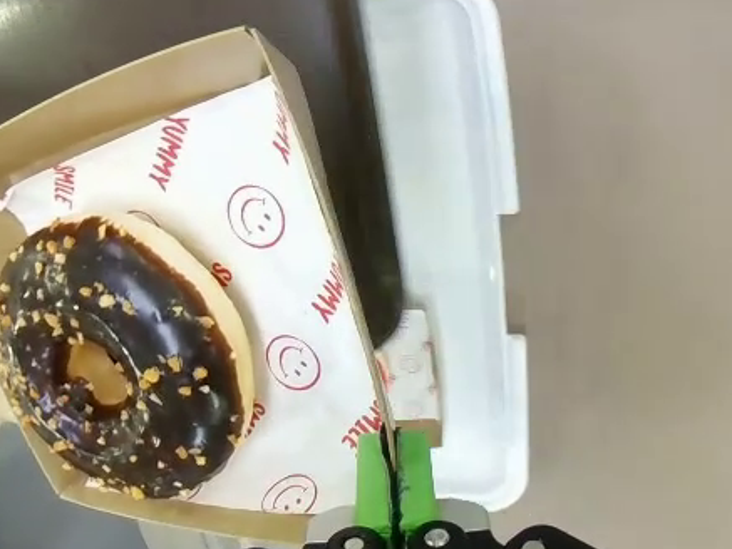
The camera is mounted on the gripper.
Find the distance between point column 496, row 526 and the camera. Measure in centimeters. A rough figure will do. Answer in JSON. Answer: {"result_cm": 56}
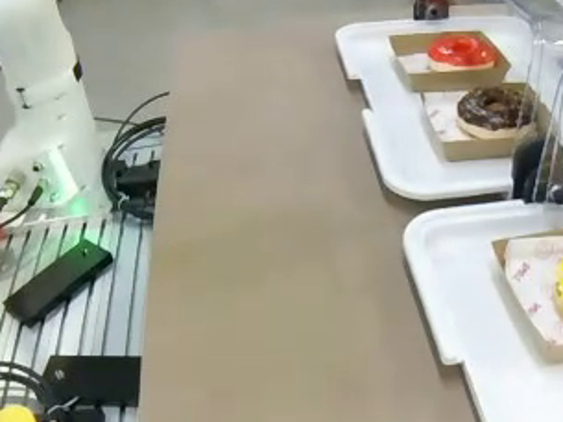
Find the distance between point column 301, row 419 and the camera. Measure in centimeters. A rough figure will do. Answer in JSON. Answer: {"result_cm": 48}
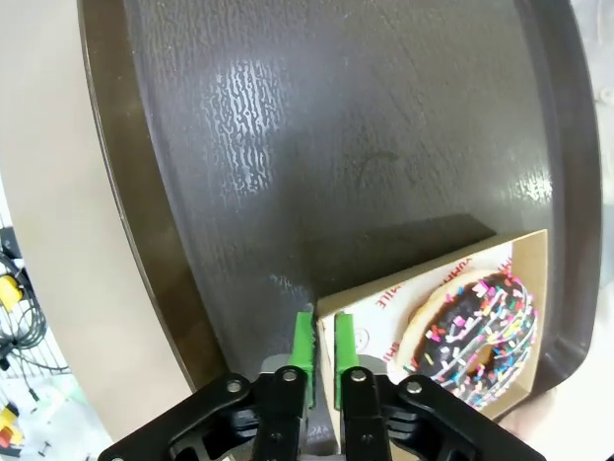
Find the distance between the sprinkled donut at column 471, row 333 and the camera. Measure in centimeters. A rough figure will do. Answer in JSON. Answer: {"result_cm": 16}
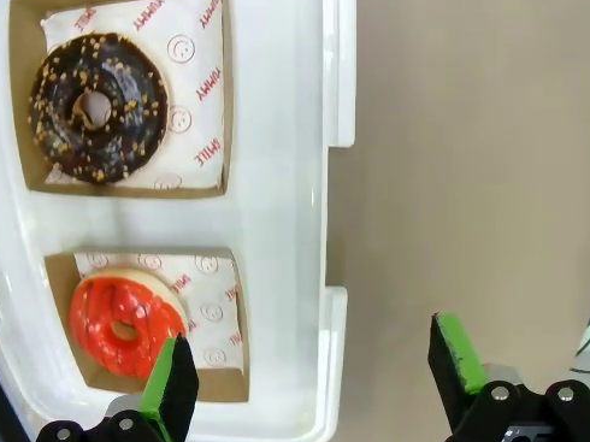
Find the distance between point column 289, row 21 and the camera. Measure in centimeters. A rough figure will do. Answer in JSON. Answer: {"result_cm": 24}
